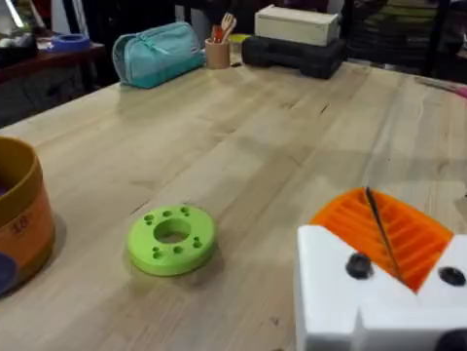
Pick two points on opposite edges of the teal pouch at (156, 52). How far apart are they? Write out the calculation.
True size ≈ 10.9 cm
Opposite edges: (151, 28), (164, 81)
Apparent size = √((164 - 151)² + (81 - 28)²) = 55 px
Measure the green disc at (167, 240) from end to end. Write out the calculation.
True size ≈ 8.4 cm
Opposite edges: (127, 240), (214, 240)
Apparent size = 214 - 127 = 87 px
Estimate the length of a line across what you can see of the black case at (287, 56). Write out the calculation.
True size ≈ 25.3 cm
Opposite edges: (243, 55), (343, 59)
Apparent size = √((343 - 243)² + (59 - 55)²) = 100 px
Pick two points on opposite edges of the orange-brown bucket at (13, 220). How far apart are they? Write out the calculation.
True size ≈ 14.0 cm
Opposite edges: (13, 139), (13, 287)
Apparent size = 287 - 139 = 148 px
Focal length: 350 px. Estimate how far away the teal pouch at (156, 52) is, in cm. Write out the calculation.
Distance from the camera = focal length × true size / apparent size = 350 × 10.9 / 55 = 69.4 cm
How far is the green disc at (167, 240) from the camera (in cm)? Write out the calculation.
Distance from the camera = focal length × true size / apparent size = 350 × 8.4 / 87 = 33.8 cm
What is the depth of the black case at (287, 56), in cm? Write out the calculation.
Distance from the camera = focal length × true size / apparent size = 350 × 25.3 / 100 = 88.5 cm
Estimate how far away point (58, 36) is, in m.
1.20
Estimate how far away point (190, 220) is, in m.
0.38
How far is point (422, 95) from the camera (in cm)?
79.8
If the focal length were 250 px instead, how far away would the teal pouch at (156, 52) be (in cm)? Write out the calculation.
Distance from the camera = focal length × true size / apparent size = 250 × 10.9 / 55 = 49.5 cm
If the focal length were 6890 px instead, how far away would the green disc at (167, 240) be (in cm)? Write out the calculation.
Distance from the camera = focal length × true size / apparent size = 6890 × 8.4 / 87 = 665.2 cm
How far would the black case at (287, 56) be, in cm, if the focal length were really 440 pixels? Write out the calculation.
Distance from the camera = focal length × true size / apparent size = 440 × 25.3 / 100 = 111.3 cm
